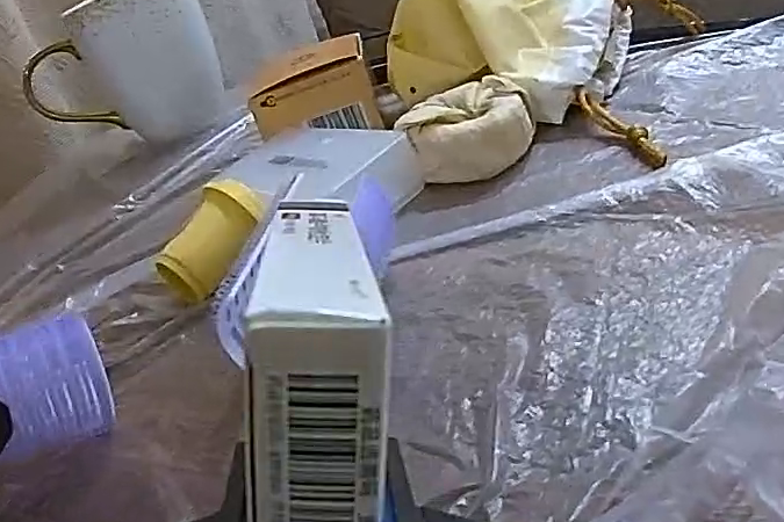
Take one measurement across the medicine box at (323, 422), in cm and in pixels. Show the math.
Physical size: about 1.6 cm
Opposite edges: (246, 422), (388, 422)
Size in the image = 388 - 246 = 142 px
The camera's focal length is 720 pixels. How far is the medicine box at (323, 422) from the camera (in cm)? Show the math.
Depth = focal length * physical size / size in the image = 720 * 1.6 / 142 = 8.1 cm
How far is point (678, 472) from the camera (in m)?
0.133
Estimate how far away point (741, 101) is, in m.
0.243
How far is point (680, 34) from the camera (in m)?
0.311
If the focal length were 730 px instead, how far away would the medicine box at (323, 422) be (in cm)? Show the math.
Depth = focal length * physical size / size in the image = 730 * 1.6 / 142 = 8.2 cm
